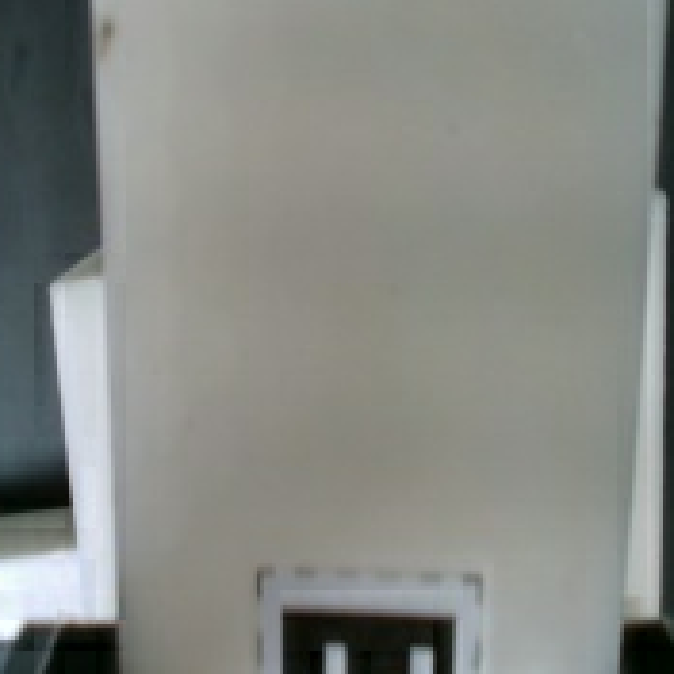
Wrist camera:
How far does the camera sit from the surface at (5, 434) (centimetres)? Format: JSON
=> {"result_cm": 27.0}
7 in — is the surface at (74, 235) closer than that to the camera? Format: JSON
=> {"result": false}
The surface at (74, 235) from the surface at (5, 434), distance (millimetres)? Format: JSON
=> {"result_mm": 63}
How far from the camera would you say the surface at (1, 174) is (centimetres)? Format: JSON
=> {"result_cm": 25.6}
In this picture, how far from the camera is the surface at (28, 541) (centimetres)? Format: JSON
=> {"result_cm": 26.3}
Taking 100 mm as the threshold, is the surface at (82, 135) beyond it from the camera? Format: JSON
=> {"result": true}
